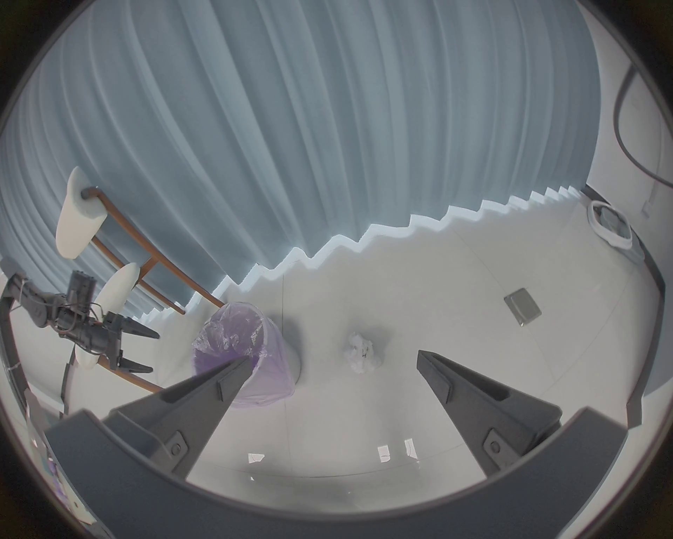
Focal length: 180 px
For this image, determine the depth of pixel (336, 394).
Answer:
Roughly 448 millimetres
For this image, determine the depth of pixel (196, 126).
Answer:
Roughly 358 millimetres
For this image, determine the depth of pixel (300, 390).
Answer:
Roughly 474 millimetres
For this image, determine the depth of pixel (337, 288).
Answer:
Roughly 694 millimetres
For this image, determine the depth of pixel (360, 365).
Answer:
Roughly 451 millimetres
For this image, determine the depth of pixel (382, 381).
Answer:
Roughly 444 millimetres
